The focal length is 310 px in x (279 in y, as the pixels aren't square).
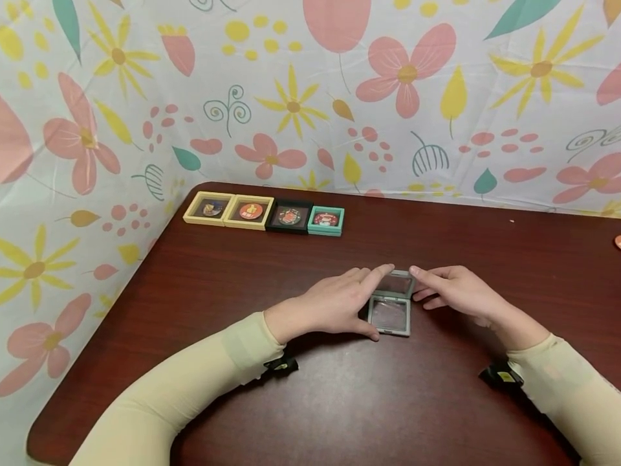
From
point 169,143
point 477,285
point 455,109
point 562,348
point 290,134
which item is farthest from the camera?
point 169,143

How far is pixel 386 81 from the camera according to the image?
46.3 centimetres

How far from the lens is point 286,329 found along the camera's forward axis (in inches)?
16.68

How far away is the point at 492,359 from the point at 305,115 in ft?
1.785

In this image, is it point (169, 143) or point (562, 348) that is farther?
point (169, 143)

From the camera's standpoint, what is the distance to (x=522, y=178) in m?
0.561

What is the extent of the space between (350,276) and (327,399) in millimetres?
202

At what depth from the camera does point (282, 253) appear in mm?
627

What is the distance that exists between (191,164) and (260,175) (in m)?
0.157

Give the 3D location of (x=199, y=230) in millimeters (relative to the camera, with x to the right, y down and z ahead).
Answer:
(-236, -7, 678)

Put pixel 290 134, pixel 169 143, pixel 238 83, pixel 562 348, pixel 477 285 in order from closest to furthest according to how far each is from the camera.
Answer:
pixel 562 348 < pixel 477 285 < pixel 238 83 < pixel 290 134 < pixel 169 143

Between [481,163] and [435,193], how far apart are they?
0.123m

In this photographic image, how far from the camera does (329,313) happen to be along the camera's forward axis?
0.428 metres

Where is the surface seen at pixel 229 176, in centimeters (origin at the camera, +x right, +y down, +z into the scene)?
(-19.4, -15.2, 75.7)

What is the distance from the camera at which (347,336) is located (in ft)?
1.638

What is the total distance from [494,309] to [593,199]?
0.418m

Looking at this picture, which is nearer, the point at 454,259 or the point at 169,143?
the point at 454,259

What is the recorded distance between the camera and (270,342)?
40.9 cm

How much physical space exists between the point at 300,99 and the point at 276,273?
0.349 metres

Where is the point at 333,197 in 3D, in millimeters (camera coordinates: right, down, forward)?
(56, -94, 726)

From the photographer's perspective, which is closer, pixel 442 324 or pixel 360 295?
pixel 360 295

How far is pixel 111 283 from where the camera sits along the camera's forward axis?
546 mm

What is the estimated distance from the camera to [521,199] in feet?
2.046
